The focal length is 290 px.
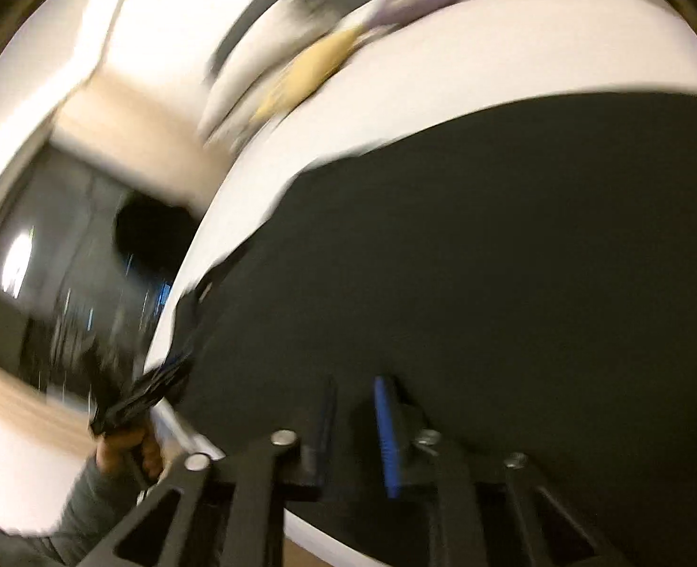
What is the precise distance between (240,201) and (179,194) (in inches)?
74.00

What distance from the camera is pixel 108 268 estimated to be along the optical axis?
197.3 centimetres

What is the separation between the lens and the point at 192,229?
5.582ft

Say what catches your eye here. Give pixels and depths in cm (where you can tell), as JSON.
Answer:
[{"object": "pants", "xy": [496, 262], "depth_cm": 11.1}, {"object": "dark window", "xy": [71, 287]}]

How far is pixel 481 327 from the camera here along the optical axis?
0.105 meters

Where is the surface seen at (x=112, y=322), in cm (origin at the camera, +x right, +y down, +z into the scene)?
(-213.7, 29.6, 199.6)

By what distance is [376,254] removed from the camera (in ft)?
0.528

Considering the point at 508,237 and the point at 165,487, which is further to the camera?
the point at 508,237

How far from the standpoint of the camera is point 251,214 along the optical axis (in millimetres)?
439

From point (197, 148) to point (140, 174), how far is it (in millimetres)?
544

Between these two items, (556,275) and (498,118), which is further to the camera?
(498,118)

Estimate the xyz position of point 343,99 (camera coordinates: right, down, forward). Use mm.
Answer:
(-9, -292, 399)

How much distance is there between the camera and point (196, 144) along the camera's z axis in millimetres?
2087

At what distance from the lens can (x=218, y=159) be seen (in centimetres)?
220.4

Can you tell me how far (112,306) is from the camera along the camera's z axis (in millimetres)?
2003

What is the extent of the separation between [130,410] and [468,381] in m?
0.321

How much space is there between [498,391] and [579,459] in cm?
4.1
